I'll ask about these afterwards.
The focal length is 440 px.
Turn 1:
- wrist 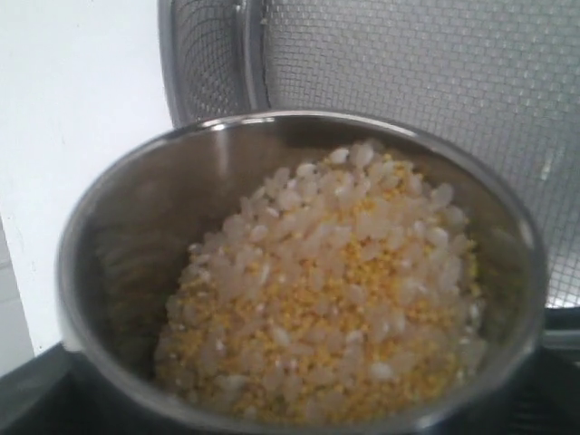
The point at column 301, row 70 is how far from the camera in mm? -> 184 mm, roughly.
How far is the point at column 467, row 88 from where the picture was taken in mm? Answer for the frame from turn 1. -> It's roughly 147 mm from the lens.
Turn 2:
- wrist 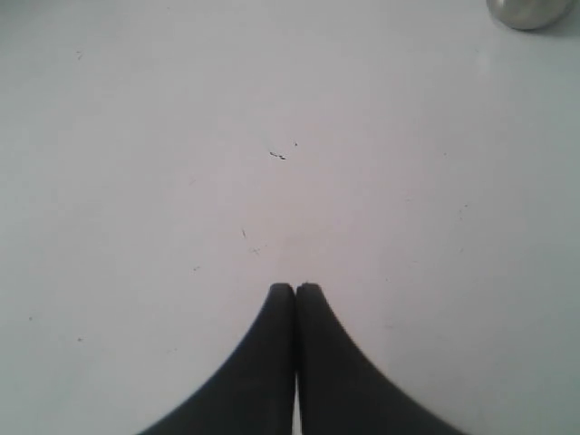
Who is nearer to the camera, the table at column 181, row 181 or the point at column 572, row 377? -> It looks like the point at column 572, row 377 is nearer.
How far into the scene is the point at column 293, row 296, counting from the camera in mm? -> It's roughly 106 mm from the lens.
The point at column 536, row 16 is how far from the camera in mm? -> The camera is 359 mm from the point at column 536, row 16.
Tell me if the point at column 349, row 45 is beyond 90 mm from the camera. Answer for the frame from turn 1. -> Yes.
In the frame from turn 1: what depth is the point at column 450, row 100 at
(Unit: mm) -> I'd say 151 mm.
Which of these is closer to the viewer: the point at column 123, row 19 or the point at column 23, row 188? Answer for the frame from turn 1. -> It looks like the point at column 123, row 19 is nearer.
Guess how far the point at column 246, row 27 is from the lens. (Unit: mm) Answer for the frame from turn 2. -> Roughly 443 mm.
